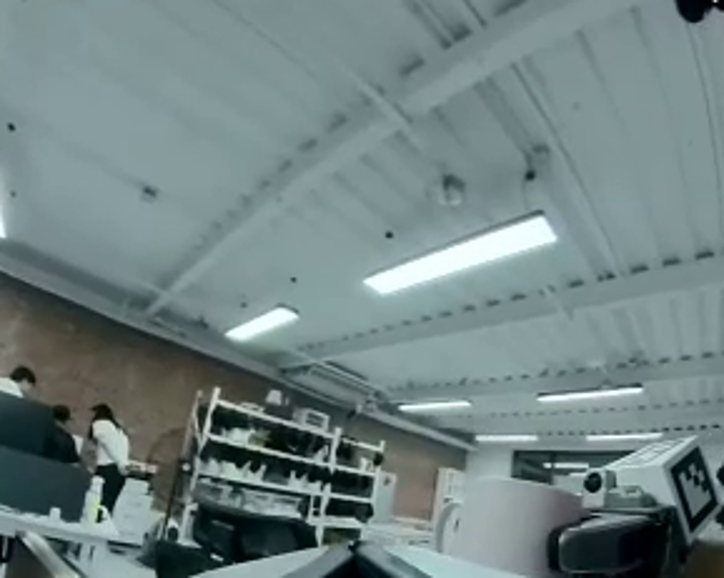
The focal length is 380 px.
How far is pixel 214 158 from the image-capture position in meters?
2.303

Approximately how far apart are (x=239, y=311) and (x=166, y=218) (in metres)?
1.667

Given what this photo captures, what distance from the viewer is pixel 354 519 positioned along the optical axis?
498.1cm

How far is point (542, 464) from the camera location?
16.247 feet

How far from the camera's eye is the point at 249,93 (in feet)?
6.136

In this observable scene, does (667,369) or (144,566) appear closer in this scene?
(144,566)

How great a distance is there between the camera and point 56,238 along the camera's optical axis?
333.8 centimetres

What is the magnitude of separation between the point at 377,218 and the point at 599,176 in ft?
4.597

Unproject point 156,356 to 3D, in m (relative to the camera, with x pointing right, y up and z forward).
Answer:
(-2.612, -0.798, 4.361)

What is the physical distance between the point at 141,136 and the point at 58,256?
104.15 inches

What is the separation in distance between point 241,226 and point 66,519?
2027 millimetres

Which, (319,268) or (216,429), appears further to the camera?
(216,429)

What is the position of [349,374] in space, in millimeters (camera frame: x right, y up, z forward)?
(-162, -1133, 4949)

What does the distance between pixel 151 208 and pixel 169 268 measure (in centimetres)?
98.9

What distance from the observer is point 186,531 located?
132.04 inches

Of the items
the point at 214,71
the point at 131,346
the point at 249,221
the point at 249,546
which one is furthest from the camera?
the point at 131,346

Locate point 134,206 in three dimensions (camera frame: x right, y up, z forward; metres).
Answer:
(-1.824, 0.726, 2.800)

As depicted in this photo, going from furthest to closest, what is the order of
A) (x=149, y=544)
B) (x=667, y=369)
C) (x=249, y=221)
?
(x=667, y=369)
(x=149, y=544)
(x=249, y=221)

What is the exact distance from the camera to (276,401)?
15.177 feet

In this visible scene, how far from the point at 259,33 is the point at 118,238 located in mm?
2564

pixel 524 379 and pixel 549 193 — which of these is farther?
pixel 524 379

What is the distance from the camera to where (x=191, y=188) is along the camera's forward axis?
257.6 cm

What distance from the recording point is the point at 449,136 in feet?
6.424
